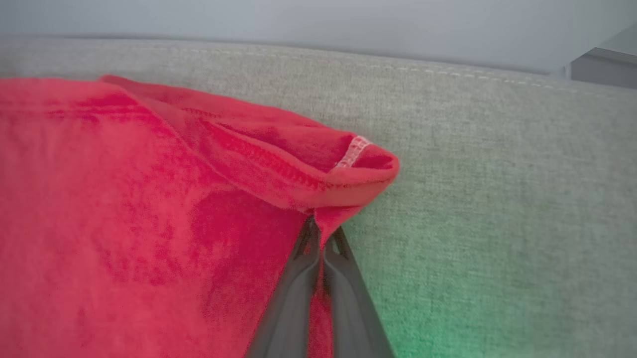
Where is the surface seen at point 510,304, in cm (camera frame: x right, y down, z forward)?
(8.1, 5.3, 10.1)

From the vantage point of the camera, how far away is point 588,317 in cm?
10.0

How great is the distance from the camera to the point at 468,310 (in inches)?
4.02

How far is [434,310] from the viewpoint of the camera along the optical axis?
102 mm

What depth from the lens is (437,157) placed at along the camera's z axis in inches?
4.69

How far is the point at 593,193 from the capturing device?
11.3 cm

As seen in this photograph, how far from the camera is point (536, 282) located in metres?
0.103

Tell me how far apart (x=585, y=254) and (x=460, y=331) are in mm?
69

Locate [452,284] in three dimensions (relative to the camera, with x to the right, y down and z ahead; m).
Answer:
(0.056, 0.044, 0.101)

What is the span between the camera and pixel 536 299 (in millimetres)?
103

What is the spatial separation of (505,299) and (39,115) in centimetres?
24.0

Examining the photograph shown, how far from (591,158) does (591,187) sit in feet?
0.046

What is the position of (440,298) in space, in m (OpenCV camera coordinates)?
(0.052, 0.050, 0.102)

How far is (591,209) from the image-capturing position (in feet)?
0.366

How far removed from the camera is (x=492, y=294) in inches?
3.96
